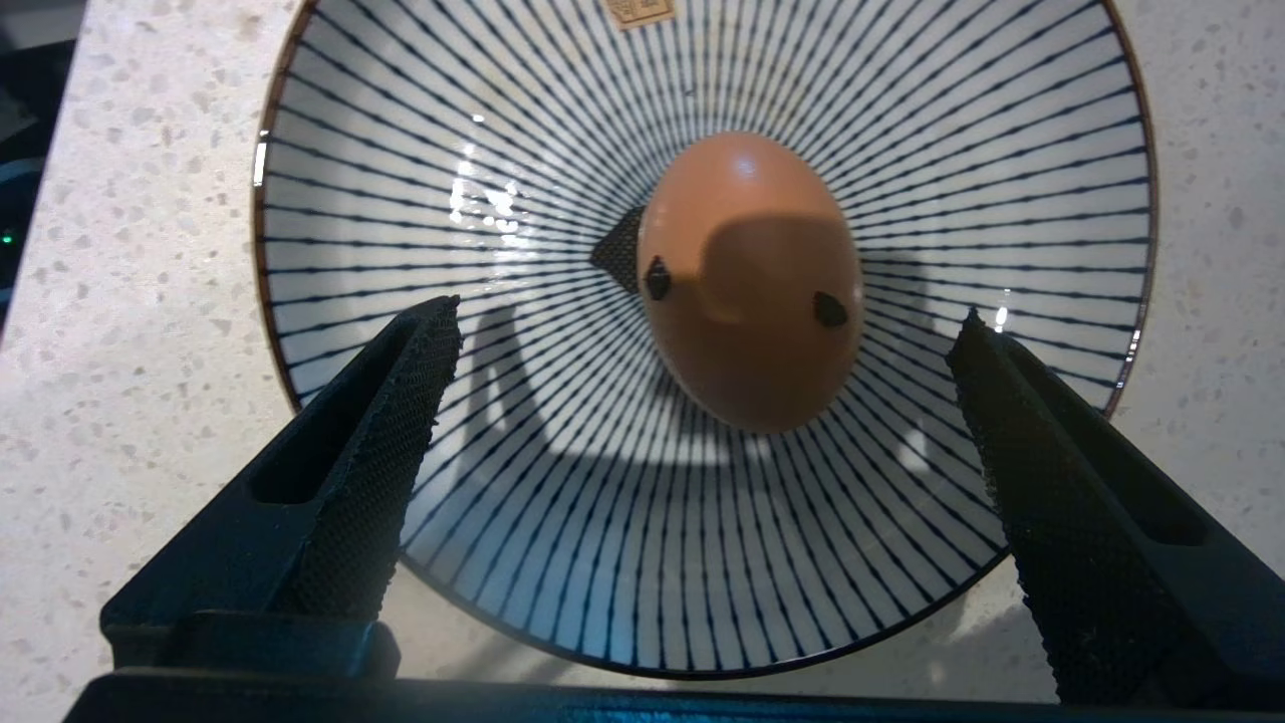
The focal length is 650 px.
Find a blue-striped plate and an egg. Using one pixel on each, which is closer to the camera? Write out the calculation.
Blue-striped plate: pixel (676, 545), depth ≈ 15.5 cm
Egg: pixel (747, 252), depth ≈ 11.2 cm
Comparison: 11.2 < 15.5
Closer to the camera: egg
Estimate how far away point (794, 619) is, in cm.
14.6
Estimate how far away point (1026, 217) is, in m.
0.14
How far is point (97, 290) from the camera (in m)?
0.15
